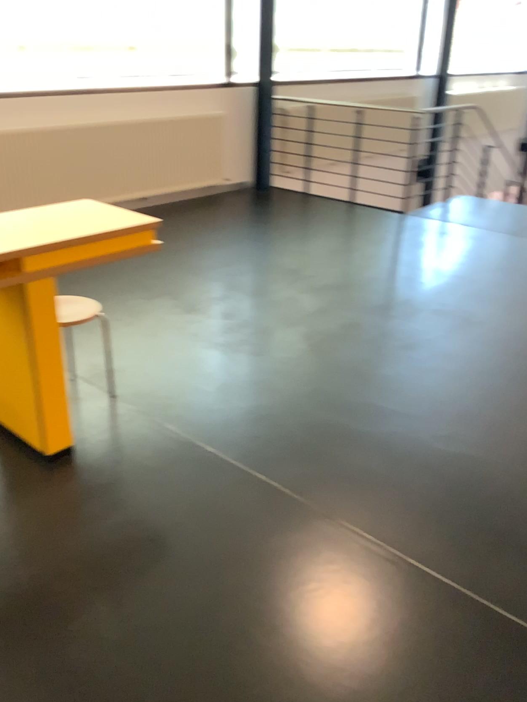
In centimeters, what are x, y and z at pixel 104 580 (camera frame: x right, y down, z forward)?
(-50, 72, 211)

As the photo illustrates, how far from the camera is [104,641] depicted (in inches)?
74.8

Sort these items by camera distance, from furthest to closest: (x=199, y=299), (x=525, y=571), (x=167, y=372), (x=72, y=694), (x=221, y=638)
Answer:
1. (x=199, y=299)
2. (x=167, y=372)
3. (x=525, y=571)
4. (x=221, y=638)
5. (x=72, y=694)

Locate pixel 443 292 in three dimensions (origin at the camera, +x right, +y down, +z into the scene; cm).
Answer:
(125, -41, 466)

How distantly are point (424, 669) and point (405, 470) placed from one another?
3.16 feet

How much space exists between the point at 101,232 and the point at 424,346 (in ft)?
6.73

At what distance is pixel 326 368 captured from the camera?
353 cm

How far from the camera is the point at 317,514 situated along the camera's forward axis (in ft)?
8.01

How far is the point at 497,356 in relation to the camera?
12.3 feet

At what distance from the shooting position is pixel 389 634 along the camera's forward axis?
1952mm

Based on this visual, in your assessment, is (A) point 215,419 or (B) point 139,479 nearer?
(B) point 139,479

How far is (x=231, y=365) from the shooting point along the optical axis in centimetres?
353

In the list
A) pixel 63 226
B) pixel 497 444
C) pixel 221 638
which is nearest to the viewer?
pixel 221 638

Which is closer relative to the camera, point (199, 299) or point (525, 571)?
point (525, 571)

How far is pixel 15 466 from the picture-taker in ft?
8.68

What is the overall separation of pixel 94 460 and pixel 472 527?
4.83 ft

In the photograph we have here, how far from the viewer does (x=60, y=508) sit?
2.42m

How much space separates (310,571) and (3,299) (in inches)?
59.5

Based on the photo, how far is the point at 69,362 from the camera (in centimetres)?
355

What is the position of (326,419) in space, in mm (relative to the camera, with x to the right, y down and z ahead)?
(288, 313, 3064)

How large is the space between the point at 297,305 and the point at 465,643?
272 cm

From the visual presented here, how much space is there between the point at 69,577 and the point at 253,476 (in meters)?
0.81
